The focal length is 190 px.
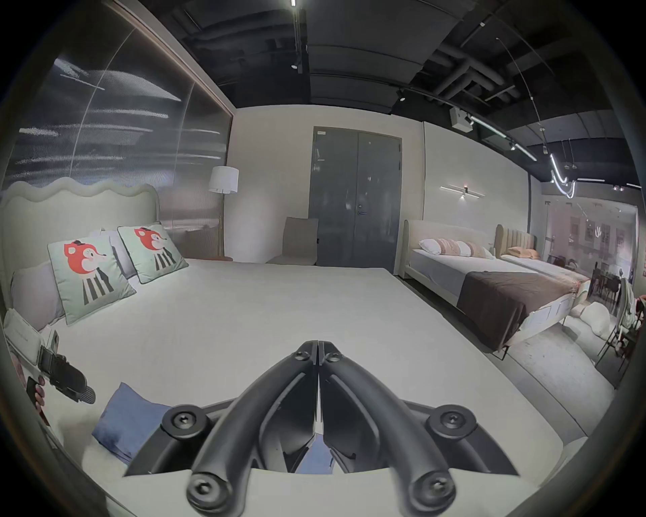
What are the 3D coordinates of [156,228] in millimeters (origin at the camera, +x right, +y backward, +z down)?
(-1146, -977, -218)

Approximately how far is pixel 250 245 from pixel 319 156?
5.668 feet

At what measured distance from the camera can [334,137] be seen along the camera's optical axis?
2.58 m

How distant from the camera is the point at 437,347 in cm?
47.7

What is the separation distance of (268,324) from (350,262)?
2.50 meters

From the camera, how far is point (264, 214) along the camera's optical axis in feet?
9.00

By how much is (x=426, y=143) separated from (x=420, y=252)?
1.95m

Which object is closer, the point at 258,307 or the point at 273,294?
the point at 258,307

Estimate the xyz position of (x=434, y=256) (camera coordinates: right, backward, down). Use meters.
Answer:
(1.464, -2.235, -0.045)

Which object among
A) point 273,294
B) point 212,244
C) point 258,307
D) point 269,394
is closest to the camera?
point 269,394

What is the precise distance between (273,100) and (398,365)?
3.64 metres

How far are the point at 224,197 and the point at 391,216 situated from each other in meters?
2.65

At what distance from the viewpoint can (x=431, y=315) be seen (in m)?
0.68

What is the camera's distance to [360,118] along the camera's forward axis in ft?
8.24

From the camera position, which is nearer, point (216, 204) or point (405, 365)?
point (405, 365)

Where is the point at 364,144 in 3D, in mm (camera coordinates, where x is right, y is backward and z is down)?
(653, -2620, -1803)

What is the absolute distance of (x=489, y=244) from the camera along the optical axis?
9.502 ft

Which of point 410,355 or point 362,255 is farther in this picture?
point 362,255

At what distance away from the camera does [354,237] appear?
2927 mm

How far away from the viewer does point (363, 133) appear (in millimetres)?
2576

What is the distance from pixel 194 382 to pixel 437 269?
7.755ft

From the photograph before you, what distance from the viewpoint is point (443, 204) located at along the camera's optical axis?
281.2cm

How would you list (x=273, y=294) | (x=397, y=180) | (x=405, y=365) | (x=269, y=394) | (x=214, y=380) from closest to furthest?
(x=269, y=394)
(x=214, y=380)
(x=405, y=365)
(x=273, y=294)
(x=397, y=180)
